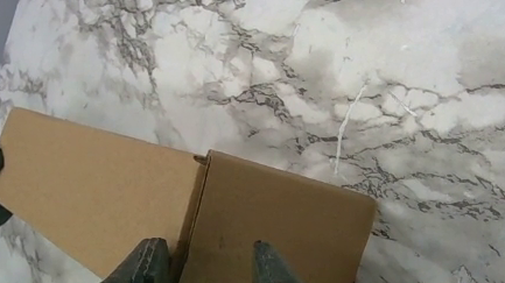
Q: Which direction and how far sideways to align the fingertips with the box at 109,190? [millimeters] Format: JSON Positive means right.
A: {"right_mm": -39}
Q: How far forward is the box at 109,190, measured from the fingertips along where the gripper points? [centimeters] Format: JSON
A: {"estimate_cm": 3.5}
